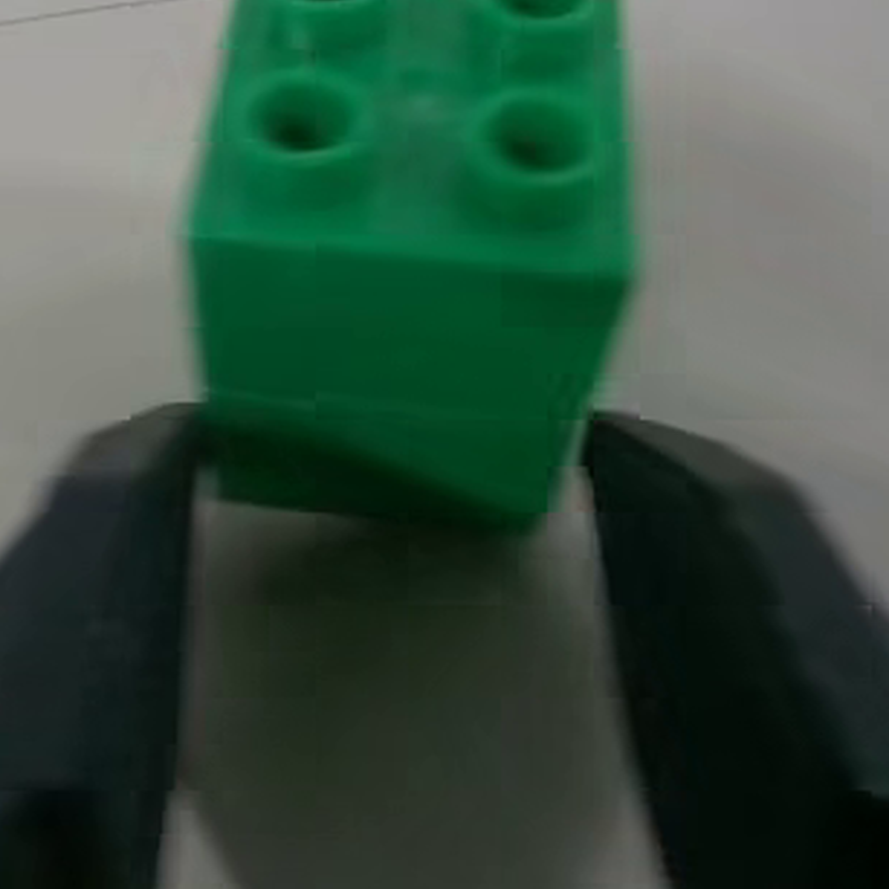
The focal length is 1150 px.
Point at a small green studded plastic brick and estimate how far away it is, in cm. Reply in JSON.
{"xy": [409, 230], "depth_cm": 8.0}
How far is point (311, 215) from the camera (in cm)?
8.1
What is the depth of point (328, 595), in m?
0.096
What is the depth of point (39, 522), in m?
0.077
